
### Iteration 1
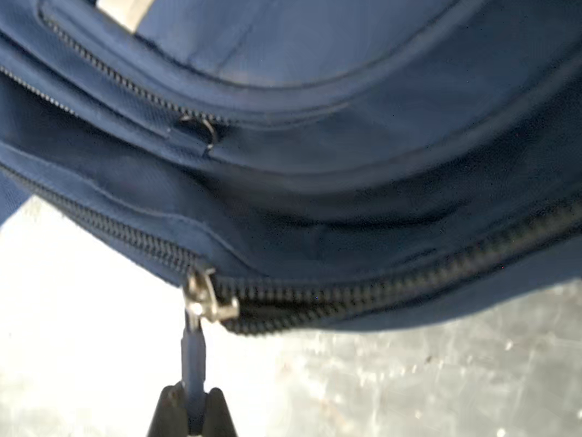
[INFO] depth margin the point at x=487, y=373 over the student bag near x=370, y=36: 3.6 inches

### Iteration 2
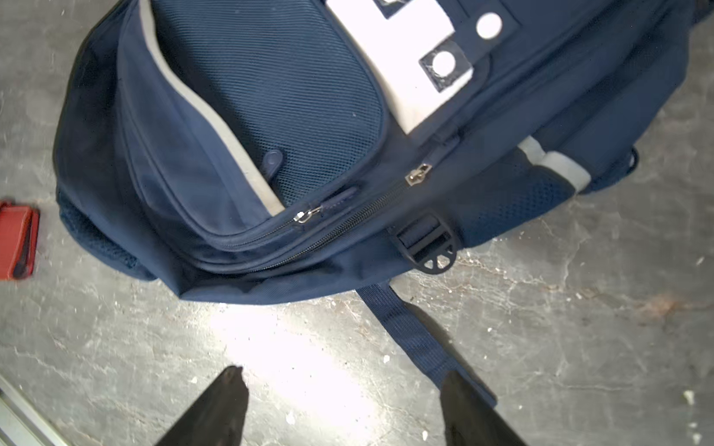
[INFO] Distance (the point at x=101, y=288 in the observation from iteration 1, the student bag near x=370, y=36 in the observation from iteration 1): 5.7 inches
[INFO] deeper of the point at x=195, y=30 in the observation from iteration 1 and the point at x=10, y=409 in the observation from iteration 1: the point at x=10, y=409 in the observation from iteration 1
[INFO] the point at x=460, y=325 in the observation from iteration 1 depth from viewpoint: 7.1 inches
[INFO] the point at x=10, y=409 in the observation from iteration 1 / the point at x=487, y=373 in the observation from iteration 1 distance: 8.8 inches
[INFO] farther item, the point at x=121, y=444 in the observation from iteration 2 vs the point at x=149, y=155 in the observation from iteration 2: the point at x=121, y=444 in the observation from iteration 2
